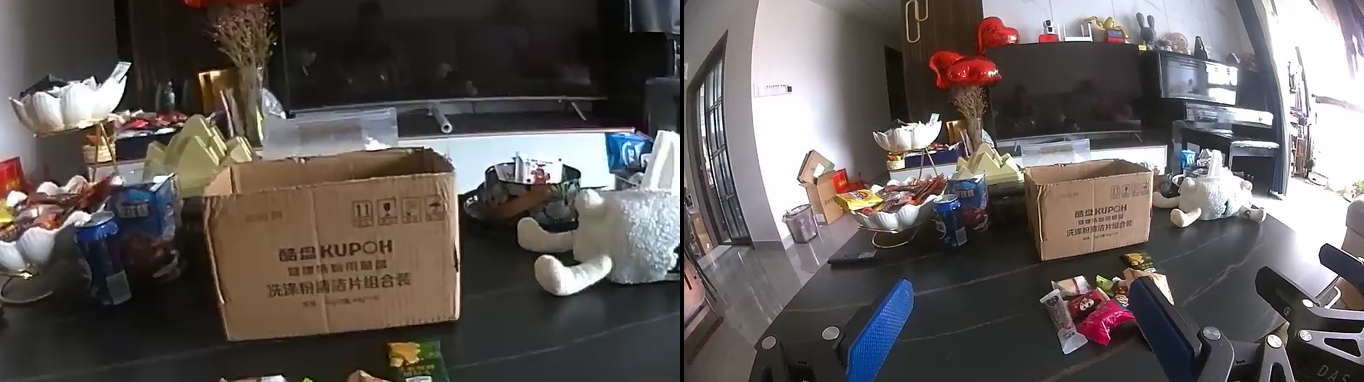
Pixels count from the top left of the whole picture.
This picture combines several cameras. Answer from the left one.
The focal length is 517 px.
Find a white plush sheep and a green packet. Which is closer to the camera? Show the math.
White plush sheep: at (649, 241), depth ≈ 53.4 cm
Green packet: at (419, 364), depth ≈ 43.0 cm
Comparison: 43.0 < 53.4
Closer: green packet
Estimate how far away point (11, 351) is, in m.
0.461
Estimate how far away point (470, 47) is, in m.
1.808
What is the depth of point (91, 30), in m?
3.011
